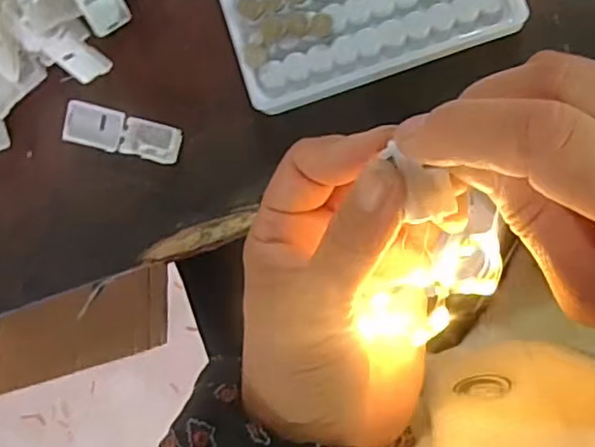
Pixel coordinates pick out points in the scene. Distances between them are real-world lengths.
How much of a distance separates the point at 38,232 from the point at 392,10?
0.214m

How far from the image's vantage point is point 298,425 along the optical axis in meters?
0.219

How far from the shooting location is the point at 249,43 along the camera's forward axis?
282 mm

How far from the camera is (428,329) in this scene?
219 millimetres

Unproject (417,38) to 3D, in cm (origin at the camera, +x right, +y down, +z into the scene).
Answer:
(5.5, -8.5, 27.1)

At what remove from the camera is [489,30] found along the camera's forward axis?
27.1 cm

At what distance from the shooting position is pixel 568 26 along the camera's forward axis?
277 mm

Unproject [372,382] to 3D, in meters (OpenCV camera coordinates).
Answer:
(0.028, 0.056, 0.229)

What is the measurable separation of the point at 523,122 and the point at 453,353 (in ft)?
0.589

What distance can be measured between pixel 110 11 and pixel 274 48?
0.293 feet

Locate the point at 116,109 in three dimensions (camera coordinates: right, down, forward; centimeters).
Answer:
(-9.0, -5.9, 31.3)

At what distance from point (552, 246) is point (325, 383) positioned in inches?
3.42

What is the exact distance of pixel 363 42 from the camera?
0.274 m

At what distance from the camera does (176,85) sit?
314 mm

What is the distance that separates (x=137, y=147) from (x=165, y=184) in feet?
0.075

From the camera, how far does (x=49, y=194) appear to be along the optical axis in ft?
1.085

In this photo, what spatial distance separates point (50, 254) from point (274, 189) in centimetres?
15.9

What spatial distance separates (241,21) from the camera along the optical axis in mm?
281
